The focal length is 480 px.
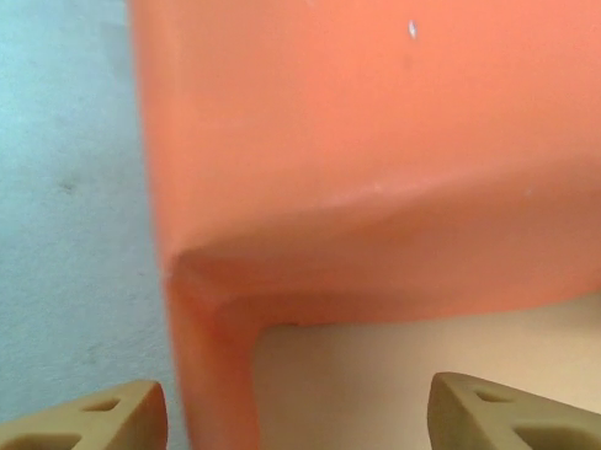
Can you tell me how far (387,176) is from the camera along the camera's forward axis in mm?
69

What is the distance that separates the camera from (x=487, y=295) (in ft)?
0.398

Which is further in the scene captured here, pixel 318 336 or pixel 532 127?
pixel 318 336

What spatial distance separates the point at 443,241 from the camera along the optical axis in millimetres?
84

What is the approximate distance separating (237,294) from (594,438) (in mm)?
61

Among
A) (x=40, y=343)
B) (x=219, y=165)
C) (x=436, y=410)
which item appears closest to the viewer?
(x=219, y=165)

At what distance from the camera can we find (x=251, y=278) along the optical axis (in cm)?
8.5

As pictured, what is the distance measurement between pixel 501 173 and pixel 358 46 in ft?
0.094

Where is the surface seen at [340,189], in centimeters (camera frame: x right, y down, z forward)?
(0.6, -0.5, 6.7)

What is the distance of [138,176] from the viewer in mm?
137

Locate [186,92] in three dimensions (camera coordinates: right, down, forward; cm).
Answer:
(-1.6, -1.9, 6.9)

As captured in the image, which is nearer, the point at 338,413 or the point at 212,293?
the point at 212,293

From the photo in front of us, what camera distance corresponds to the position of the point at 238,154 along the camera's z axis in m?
0.067

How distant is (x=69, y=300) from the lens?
0.126 metres

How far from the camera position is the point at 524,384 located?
13.6 centimetres

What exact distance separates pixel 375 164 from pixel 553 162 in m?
0.027

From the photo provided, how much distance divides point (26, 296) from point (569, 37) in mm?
135
